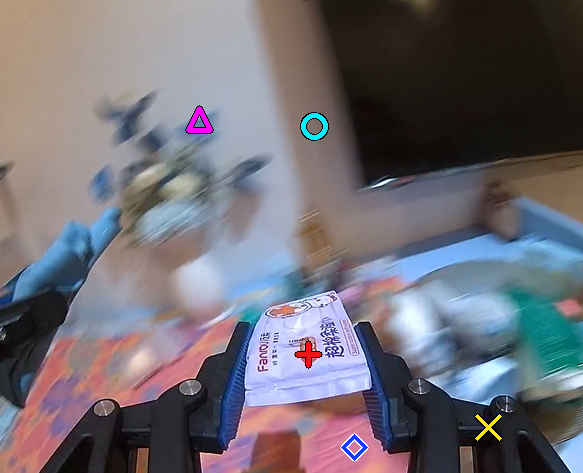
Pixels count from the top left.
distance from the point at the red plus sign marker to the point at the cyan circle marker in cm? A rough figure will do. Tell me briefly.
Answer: Around 47 cm.
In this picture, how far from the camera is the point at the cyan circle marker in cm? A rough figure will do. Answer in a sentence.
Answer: I'd say 50 cm.
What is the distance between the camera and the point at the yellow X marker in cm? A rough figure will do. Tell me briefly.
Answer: 5 cm or so.
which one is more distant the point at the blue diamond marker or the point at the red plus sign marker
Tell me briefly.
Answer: the point at the blue diamond marker
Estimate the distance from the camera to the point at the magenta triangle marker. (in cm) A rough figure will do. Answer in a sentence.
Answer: I'd estimate 48 cm.
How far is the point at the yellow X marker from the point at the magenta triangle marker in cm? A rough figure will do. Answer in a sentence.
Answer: My estimate is 54 cm.
